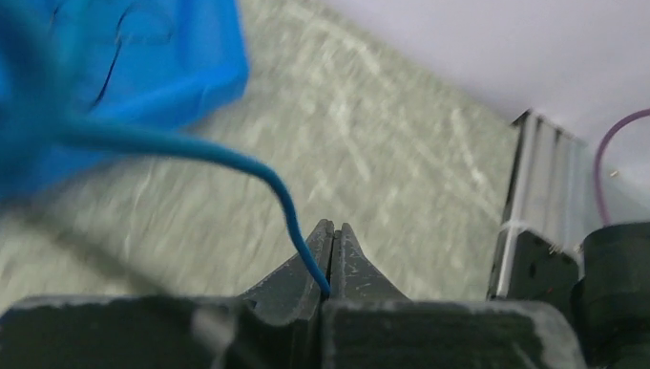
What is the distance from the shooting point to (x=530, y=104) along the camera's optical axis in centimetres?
51.0

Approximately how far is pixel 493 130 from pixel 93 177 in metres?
0.403

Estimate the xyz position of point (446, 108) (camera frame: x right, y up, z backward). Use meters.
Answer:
(0.139, 0.086, -0.460)

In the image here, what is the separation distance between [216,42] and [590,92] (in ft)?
1.388

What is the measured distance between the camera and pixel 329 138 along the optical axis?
381 mm

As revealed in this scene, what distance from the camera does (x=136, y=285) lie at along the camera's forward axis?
26.7 centimetres

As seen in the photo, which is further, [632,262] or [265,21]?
[265,21]

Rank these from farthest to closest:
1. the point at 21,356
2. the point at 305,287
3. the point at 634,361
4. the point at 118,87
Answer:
the point at 118,87, the point at 634,361, the point at 305,287, the point at 21,356

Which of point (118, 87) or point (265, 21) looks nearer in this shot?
point (118, 87)

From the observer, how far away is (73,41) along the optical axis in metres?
0.336

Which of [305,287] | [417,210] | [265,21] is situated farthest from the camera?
[265,21]

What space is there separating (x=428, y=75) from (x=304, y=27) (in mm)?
153

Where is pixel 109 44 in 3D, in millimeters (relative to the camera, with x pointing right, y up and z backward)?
(-176, 115, -347)

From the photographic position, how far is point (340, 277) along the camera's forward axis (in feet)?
0.300

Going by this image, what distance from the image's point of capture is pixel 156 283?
27.2cm

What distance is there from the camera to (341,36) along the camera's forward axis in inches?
18.18

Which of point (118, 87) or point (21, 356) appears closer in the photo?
point (21, 356)

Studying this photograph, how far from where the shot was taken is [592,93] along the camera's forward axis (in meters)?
0.462

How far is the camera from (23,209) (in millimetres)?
269

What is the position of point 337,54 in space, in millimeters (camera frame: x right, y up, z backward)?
(14, 141, -444)

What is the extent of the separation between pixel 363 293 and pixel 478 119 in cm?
43.6

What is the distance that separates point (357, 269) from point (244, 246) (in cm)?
21.7

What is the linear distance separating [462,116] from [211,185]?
0.296 meters
